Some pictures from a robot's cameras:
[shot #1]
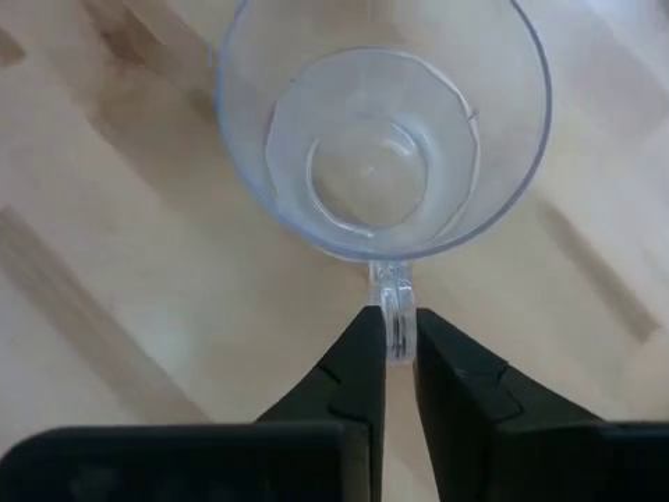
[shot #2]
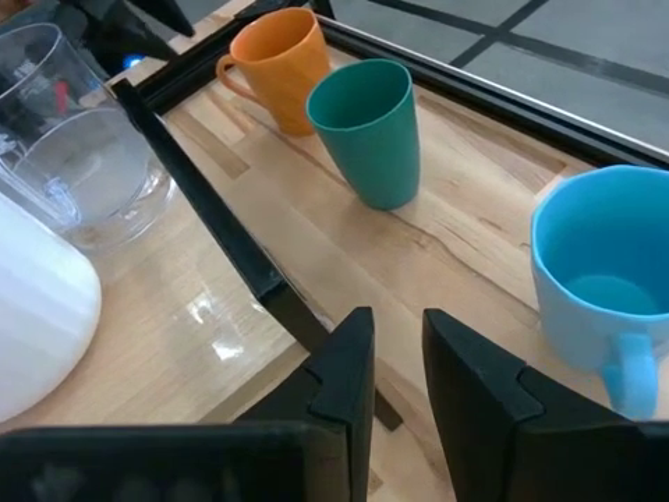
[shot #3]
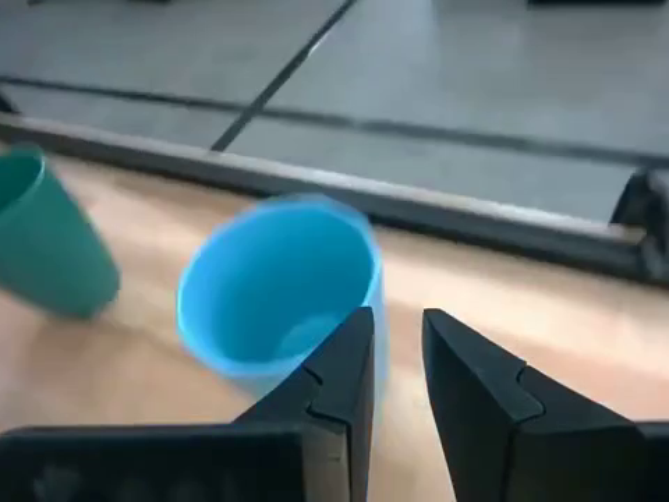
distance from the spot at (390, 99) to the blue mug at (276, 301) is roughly 1.766 m
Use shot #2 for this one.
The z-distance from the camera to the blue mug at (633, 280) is 0.265 m.
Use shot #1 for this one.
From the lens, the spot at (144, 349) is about 0.188 m away.
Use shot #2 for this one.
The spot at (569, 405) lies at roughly 0.062 m from the camera.
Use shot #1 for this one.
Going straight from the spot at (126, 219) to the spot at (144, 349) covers 0.053 m.
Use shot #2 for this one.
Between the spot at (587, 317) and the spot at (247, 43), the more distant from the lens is the spot at (247, 43).
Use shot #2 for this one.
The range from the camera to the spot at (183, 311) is 0.197 m.
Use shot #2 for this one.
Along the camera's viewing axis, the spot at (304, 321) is 0.163 m out.
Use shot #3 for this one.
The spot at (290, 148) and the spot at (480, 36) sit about 1.041 m from each other.
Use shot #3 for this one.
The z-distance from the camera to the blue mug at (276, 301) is 0.254 m.
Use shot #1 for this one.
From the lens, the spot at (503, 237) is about 0.202 m away.
